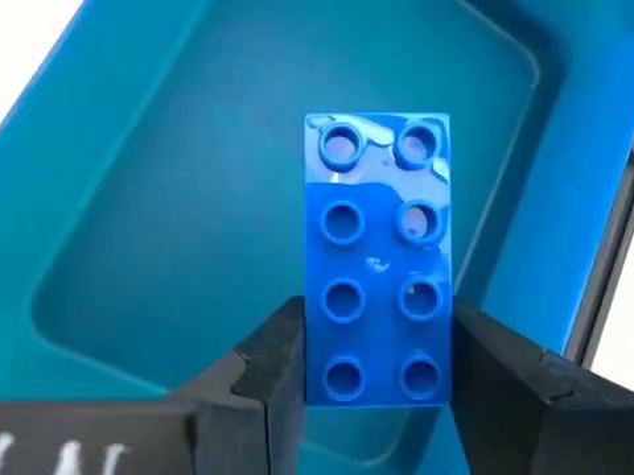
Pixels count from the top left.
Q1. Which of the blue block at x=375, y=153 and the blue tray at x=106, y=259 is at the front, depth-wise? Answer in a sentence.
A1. Comparing the blue block at x=375, y=153 with the blue tray at x=106, y=259, the nearer to the camera is the blue block.

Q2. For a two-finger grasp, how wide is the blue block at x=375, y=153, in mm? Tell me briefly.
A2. Edge to edge, the blue block at x=375, y=153 spans 31 mm.

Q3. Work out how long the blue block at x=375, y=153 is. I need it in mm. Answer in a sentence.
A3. Taking its longest dimension, the blue block at x=375, y=153 measures about 61 mm.

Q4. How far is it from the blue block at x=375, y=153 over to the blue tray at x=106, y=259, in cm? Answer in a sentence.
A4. A straight line from the blue block at x=375, y=153 to the blue tray at x=106, y=259 would be 11.5 cm long.

